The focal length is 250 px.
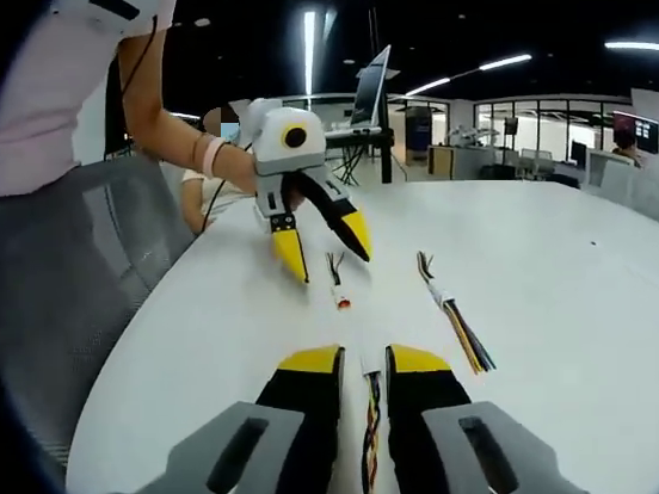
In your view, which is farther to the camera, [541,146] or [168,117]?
[541,146]

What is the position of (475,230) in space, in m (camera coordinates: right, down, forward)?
(0.205, -0.022, 0.313)

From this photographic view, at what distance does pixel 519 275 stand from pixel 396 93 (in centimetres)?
599.5

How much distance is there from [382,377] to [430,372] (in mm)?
56

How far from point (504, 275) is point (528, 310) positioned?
0.195ft

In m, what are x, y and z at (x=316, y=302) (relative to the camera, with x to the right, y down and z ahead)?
(-0.011, 0.046, 0.205)

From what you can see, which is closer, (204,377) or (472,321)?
(204,377)

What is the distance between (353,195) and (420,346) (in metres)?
0.451

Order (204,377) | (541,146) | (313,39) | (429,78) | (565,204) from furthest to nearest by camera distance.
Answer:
(429,78), (541,146), (313,39), (565,204), (204,377)

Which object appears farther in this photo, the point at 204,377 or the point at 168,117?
the point at 168,117

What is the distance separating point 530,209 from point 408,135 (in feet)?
17.747

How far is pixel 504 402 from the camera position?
0.300 feet

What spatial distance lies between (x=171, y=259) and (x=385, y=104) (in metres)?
0.721

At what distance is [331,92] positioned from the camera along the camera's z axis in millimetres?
5275

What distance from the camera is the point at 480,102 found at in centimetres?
466.8

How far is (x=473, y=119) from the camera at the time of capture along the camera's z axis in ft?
15.718

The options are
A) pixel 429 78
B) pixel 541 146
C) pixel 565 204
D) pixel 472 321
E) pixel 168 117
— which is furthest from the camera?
pixel 429 78

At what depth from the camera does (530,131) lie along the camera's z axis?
390.7cm

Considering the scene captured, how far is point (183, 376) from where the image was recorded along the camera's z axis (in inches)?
5.15

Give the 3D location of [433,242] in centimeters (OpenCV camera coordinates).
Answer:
(12.7, -0.5, 29.0)

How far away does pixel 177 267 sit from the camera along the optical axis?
0.920 ft

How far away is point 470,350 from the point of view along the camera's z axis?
5.23 inches

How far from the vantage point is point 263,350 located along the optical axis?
15.7 centimetres
